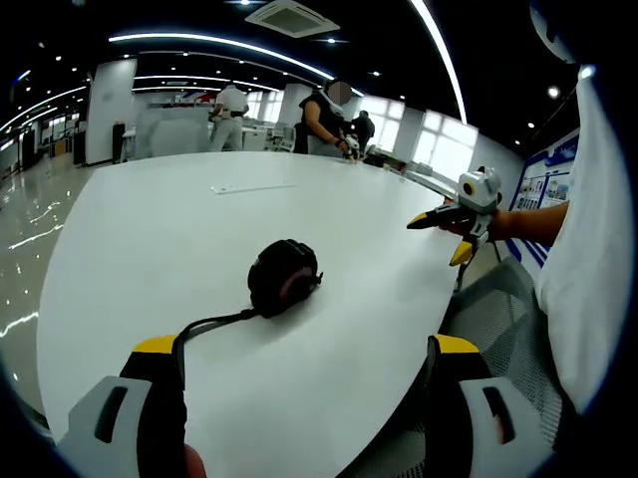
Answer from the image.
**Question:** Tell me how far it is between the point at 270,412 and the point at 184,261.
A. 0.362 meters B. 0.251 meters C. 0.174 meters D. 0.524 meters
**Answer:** B

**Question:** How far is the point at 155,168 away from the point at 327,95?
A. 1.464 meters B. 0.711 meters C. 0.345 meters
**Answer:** A

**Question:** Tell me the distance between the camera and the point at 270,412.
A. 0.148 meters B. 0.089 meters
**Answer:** A

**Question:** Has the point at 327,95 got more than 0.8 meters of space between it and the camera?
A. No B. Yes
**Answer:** B

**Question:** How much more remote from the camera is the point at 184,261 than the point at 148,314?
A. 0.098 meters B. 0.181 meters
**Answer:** A

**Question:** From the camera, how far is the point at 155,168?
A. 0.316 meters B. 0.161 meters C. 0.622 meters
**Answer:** C

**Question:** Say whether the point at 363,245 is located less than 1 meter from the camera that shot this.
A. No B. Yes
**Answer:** B

